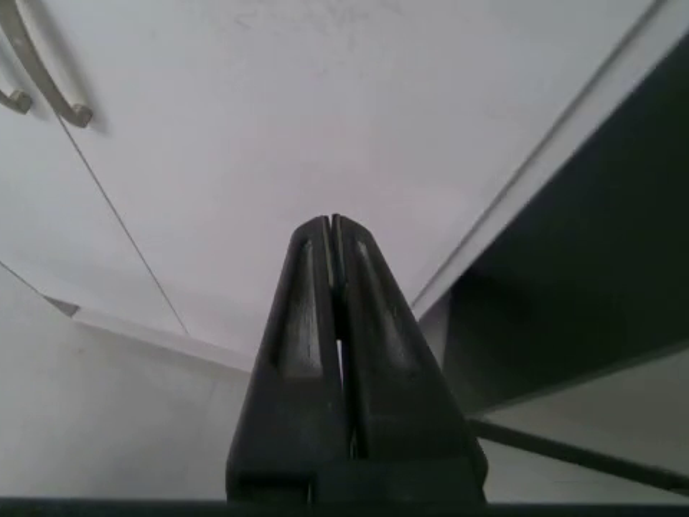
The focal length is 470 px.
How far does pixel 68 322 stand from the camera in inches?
32.28

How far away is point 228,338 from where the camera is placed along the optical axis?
77.1 centimetres

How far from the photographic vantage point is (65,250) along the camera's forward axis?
0.571 m

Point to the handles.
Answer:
(33, 58)

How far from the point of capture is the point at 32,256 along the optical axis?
612 mm

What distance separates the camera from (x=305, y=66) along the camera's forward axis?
260mm

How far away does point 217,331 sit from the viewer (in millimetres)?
747
